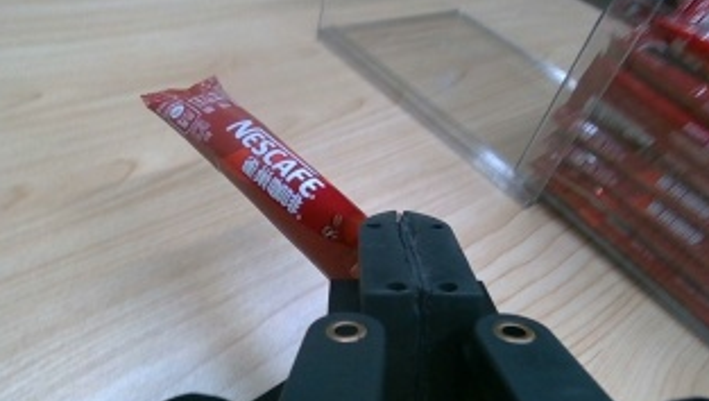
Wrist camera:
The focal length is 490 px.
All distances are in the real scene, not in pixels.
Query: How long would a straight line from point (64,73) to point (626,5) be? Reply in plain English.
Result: Close to 25.3 cm.
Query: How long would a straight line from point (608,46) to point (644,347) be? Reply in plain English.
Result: Close to 12.3 cm.
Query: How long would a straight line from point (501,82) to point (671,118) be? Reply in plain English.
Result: Close to 7.4 cm.
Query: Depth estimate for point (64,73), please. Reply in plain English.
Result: Close to 24.6 cm.
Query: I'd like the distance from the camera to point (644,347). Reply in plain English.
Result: 19.9 cm.
